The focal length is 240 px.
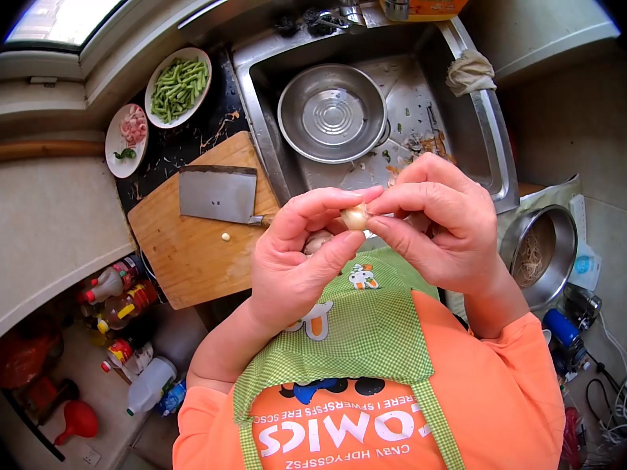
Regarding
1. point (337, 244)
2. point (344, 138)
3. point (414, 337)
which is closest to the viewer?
point (337, 244)

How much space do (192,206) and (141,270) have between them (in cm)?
29.3

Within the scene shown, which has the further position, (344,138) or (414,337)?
(344,138)

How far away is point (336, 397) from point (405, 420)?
65 mm

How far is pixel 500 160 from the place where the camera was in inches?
16.01

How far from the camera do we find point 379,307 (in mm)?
247

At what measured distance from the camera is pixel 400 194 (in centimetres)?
13.5

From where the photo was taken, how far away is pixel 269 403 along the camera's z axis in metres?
0.190

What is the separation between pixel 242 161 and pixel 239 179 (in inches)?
1.49

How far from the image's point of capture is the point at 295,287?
165 mm

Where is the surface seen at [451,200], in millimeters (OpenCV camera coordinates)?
(77, -20, 119)

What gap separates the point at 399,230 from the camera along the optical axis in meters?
0.146

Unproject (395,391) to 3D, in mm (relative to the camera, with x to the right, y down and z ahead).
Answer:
(74, 141, 177)

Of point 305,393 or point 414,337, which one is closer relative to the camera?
point 305,393

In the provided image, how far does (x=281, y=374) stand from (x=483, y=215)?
18.5 centimetres

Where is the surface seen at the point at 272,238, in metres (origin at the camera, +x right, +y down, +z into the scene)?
(-0.028, 0.002, 0.162)

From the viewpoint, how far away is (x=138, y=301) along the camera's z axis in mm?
524

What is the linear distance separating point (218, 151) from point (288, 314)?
1.320ft

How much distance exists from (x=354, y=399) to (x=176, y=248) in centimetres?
53.1

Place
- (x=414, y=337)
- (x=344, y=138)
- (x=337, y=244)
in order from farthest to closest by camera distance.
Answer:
(x=344, y=138), (x=414, y=337), (x=337, y=244)

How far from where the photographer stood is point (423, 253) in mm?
144

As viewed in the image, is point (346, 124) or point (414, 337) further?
point (346, 124)

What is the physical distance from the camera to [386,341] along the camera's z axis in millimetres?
211
